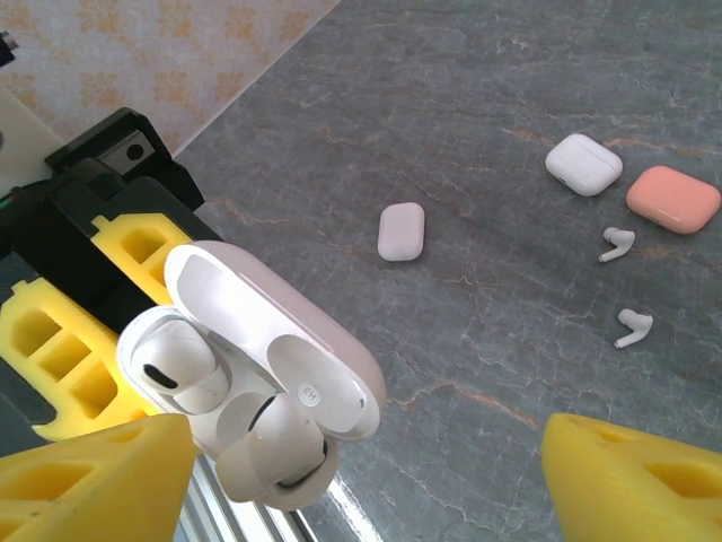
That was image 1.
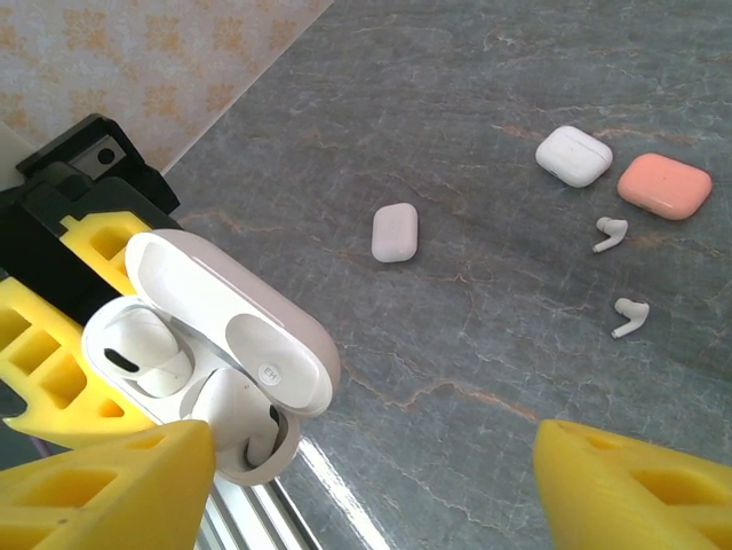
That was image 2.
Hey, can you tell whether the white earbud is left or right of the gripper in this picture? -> right
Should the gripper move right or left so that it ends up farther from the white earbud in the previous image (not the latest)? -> right
